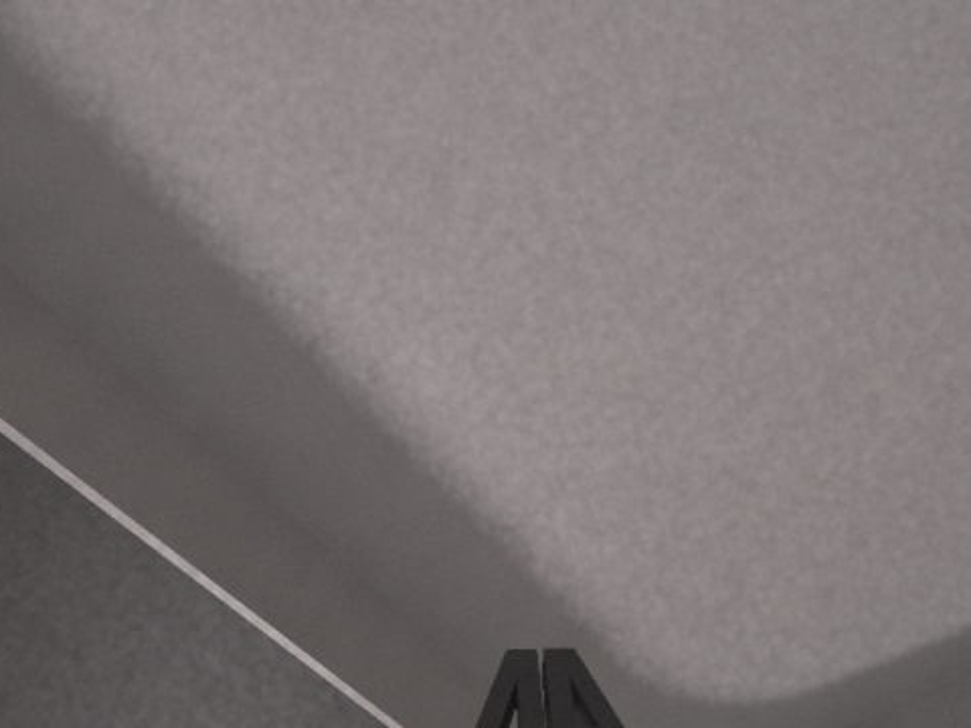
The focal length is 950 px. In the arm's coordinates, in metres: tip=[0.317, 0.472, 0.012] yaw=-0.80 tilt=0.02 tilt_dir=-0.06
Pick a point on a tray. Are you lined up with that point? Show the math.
Tray: at (539, 326)
Spot straight below the gripper: (499, 330)
Offset right in the image ≈ 0.007 m
Offset up in the image ≈ 0.000 m
Image right, in the arm's axes = (cos(yaw), sin(yaw)) = (cos(-0.80), sin(-0.80)) = (0.697, -0.717)
Image up, in the arm's axes = (-sin(yaw), cos(yaw)) = (0.717, 0.697)
Move = offset right × image right + offset up × image up = 0.007 × (0.697, -0.717) + 0.000 × (0.717, 0.697) = (0.005, -0.005) m
Target = tip + move = (0.317, 0.472) + (0.005, -0.005) = (0.322, 0.467) m
Length of the move = √(0.005² + (-0.005)²) = 0.007 m
Lined up (within 0.02 m)? 0.007 < 0.02, so yes
